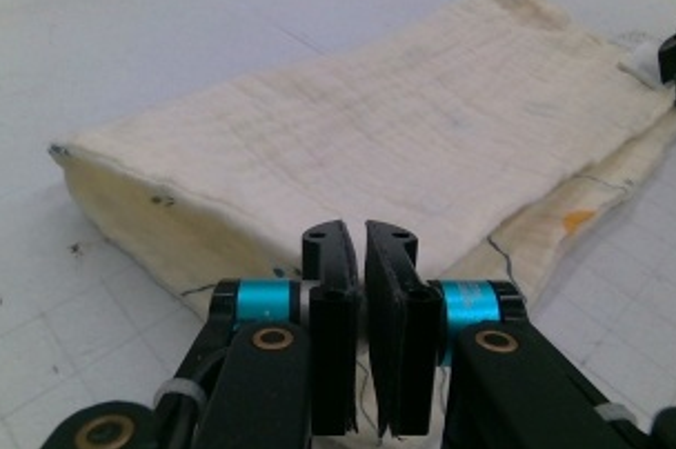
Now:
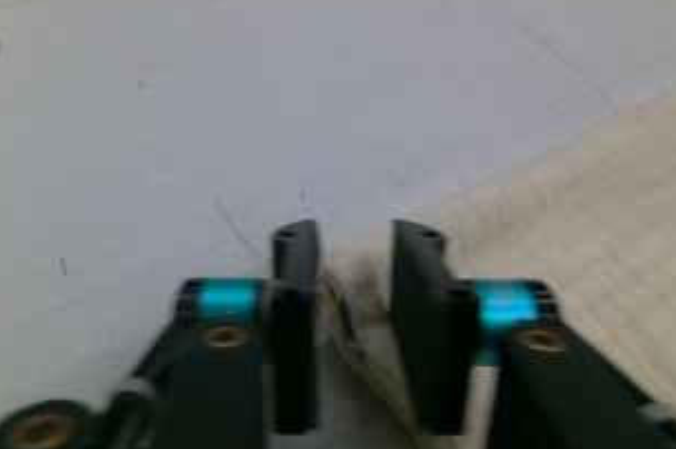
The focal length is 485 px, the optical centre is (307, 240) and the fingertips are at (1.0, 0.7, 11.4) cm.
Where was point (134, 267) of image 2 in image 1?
out of view
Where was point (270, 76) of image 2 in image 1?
[98, 74]
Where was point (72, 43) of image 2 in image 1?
out of view
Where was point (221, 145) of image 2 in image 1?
[61, 117]
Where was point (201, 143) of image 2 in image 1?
[45, 118]
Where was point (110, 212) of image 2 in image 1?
out of view
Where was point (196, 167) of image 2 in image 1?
[43, 132]
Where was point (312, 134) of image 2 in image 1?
[129, 106]
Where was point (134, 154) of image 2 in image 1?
out of view
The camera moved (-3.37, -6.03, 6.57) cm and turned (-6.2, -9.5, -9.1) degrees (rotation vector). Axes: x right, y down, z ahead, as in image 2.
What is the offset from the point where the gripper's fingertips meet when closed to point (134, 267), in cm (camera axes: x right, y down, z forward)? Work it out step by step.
Match in image 1: out of view, so can't triangulate
Depth ≈ 12.4 cm
Right of the camera = (x − centre x) × depth ÷ focal length = (134 − 307) × 12.4 ÷ 485 = -4.4 cm
Down from the camera = (y − centre y) × depth ÷ focal length = (267 − 240) × 12.4 ÷ 485 = 0.7 cm
Offset = (right, down, depth) − fingertips = (-4.4, 0.7, 12.4) − (1.0, 0.7, 11.4) = (-5.4, 0.0, 1.0) cm
Between the fingers? no
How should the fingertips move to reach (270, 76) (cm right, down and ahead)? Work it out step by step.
Match in image 1: (98, 74)
Lens distortion: small
Without the rotation = (98, 74) rotated by (6.2, 9.5, 9.1) degrees = (212, -2)
Shift in y = -2 − 76 = -78 px
Pixels from centre = -2 − 240 = -242 px
Depth = (focal length × move down − pixels from centre × move ahead) ÷ shift = (485 × (-6.03) − (-242) × 6.57) ÷ (-78) = (-2924.55 − (-1589.94)) ÷ (-78) = -1334.61 ÷ (-78) = 17.1 cm
Right of the camera = (x − centre x) × depth ÷ focal length = (270 − 307) × 17.1 ÷ 485 = -1.3 cm
Down from the camera = (y − centre y) × depth ÷ focal length = (76 − 240) × 17.1 ÷ 485 = -5.8 cm
Offset = (right, down, depth) − fingertips = (-1.3, -5.8, 17.1) − (1.0, 0.7, 11.4) = (-2.3, -6.5, 5.7) cm
Between the fingers? no
